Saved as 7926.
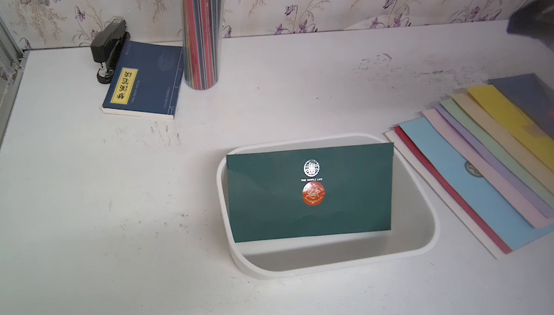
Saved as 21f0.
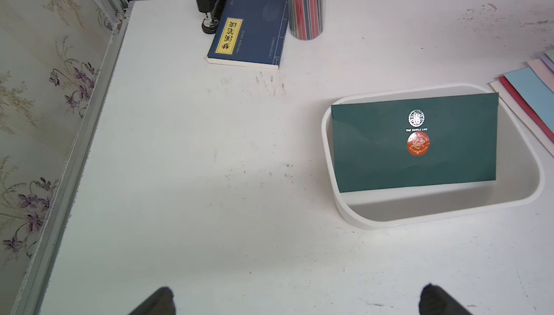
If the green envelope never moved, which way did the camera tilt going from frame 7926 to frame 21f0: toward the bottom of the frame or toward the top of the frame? Toward the bottom of the frame
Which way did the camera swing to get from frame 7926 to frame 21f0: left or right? Left
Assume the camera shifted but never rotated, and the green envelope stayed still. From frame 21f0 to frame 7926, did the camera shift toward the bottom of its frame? No
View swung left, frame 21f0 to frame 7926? No
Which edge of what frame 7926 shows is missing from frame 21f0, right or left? Right
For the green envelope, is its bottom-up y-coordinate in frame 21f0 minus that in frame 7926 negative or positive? Positive
